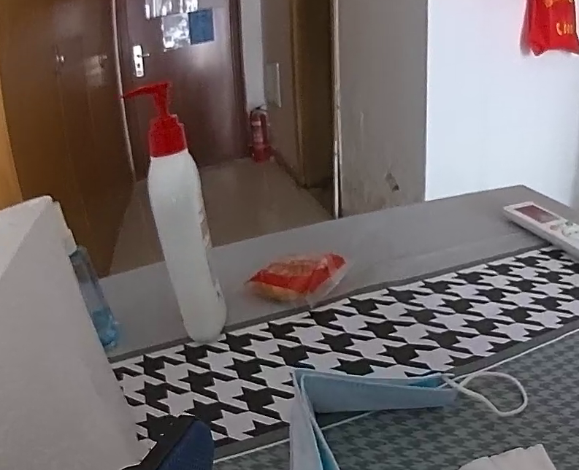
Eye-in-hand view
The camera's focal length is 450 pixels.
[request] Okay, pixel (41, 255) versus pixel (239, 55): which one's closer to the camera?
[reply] Pixel (41, 255)
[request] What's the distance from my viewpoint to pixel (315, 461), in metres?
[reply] 0.20 meters
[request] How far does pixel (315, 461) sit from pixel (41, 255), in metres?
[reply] 0.16 meters
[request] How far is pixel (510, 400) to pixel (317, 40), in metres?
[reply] 2.64 meters
